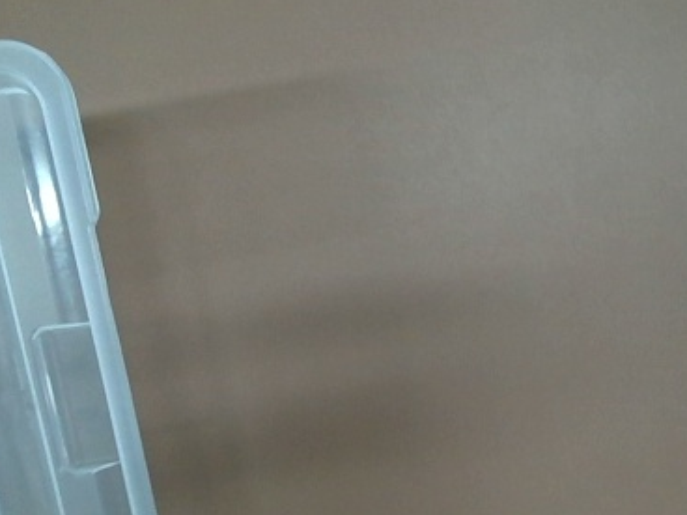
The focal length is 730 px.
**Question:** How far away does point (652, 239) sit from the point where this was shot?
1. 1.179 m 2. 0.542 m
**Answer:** 2

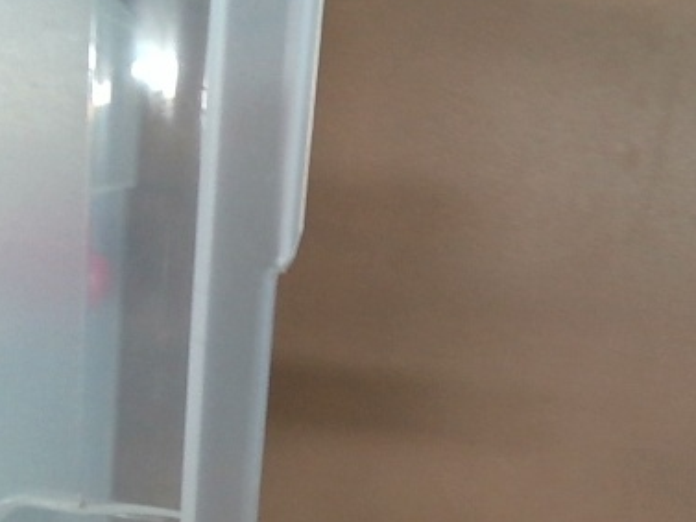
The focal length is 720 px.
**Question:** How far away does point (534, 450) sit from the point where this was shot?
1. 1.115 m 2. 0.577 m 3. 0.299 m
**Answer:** 3

